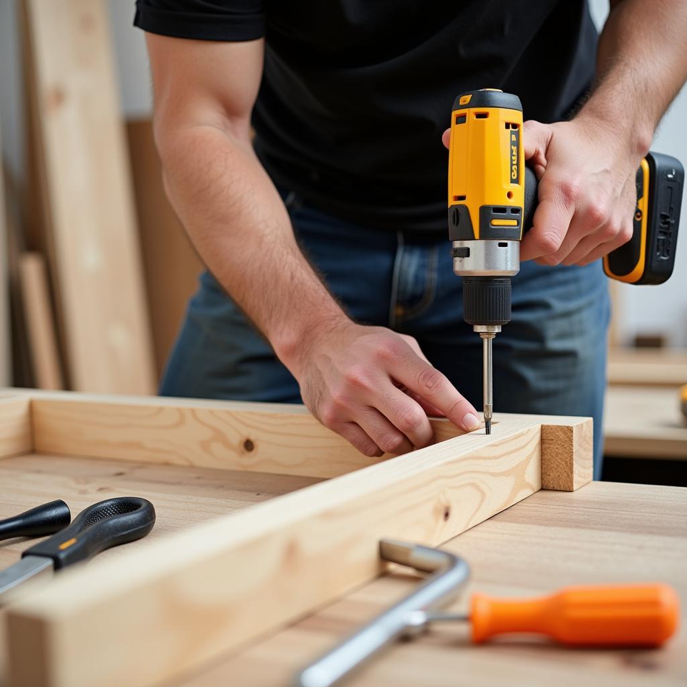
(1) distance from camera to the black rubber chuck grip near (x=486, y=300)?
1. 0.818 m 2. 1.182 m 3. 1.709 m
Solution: 2
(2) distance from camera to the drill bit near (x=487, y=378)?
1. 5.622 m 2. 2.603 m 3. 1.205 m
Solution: 3
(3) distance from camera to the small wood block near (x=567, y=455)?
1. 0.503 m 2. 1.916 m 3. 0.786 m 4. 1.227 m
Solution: 4
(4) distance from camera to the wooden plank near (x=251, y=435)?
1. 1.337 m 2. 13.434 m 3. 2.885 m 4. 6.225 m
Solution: 1
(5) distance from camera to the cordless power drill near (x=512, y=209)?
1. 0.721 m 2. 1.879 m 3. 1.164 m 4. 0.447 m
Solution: 3
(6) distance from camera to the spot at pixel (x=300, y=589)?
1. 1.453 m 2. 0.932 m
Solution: 2
